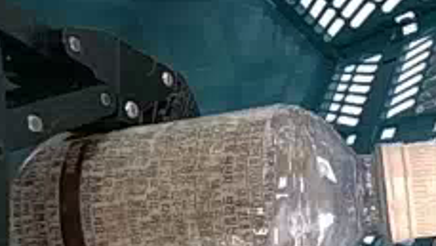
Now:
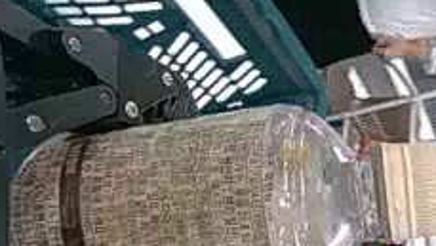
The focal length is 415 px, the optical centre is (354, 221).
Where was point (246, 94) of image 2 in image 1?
out of view
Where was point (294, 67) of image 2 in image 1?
out of view
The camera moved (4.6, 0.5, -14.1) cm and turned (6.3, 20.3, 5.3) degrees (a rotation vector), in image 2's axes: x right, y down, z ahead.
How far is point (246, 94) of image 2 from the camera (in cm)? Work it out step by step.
In image 1: out of view, so can't triangulate
Estimated depth ≈ 52.6 cm
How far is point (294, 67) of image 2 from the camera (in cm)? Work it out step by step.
In image 1: out of view, so can't triangulate
Estimated depth ≈ 46.9 cm
